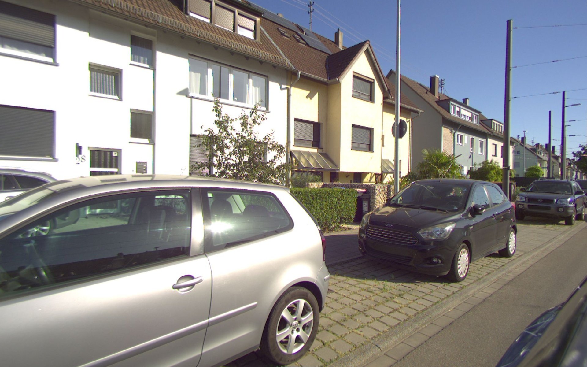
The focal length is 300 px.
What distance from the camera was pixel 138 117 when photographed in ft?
35.0

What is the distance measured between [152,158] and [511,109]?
1802cm

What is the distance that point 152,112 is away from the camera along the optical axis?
35.8 ft

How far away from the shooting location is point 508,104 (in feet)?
54.1

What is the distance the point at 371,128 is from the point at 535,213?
8.64 m

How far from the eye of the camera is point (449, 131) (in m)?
26.9

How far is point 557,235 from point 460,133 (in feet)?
74.3

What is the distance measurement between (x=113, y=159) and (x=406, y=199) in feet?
30.2

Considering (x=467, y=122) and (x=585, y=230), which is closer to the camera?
(x=585, y=230)

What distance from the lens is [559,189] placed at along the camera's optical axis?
1192 centimetres

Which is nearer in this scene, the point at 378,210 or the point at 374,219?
the point at 374,219

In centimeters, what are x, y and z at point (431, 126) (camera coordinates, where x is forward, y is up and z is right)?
(2681, 457, 1255)

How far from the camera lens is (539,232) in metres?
8.85

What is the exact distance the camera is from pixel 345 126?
15804 millimetres

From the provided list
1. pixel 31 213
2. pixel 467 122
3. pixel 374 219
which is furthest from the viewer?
pixel 467 122

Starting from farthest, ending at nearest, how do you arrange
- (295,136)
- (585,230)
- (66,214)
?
(295,136)
(585,230)
(66,214)

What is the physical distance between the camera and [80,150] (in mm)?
9351

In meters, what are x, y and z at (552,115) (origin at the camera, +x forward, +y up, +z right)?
(41.29, 8.50, 35.83)

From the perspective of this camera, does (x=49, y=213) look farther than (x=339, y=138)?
No

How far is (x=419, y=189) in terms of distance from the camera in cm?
578

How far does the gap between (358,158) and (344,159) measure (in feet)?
3.88

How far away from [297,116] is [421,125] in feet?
56.2

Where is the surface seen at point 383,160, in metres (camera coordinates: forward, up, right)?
(19.52, 1.23, 6.03)
